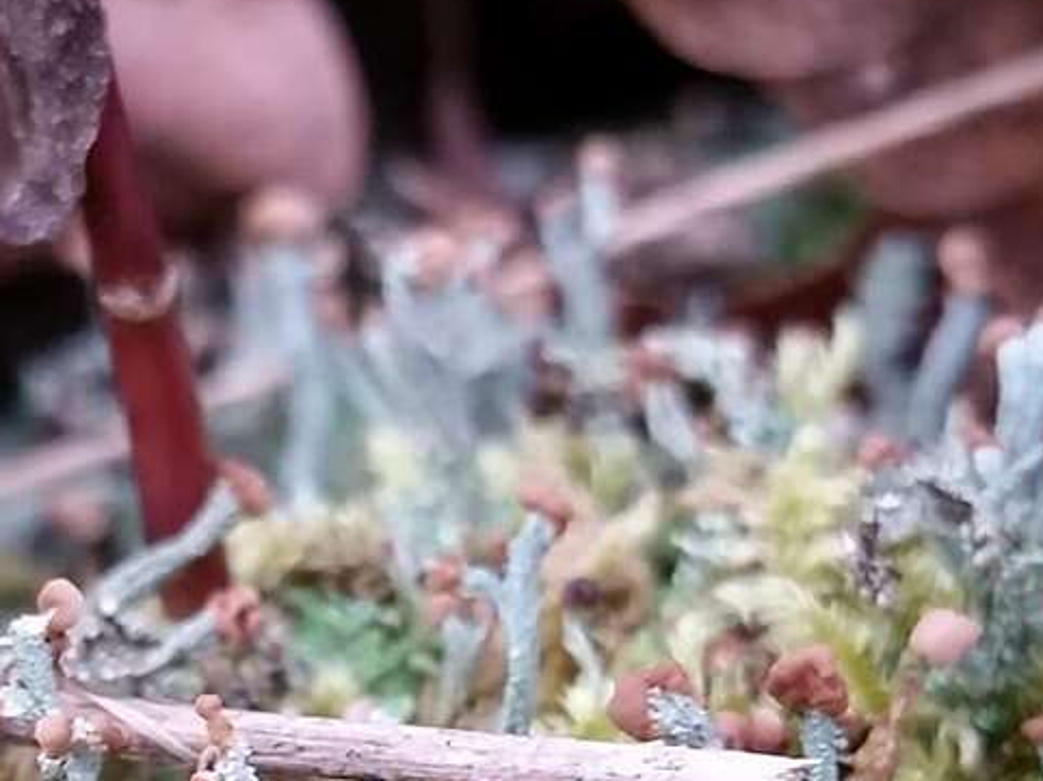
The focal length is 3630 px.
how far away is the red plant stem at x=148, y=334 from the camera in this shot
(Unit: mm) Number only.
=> 112
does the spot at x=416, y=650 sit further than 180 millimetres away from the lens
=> no
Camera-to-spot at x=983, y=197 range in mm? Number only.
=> 134
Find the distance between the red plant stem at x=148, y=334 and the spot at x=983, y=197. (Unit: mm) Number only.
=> 37
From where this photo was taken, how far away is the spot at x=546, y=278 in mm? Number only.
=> 128
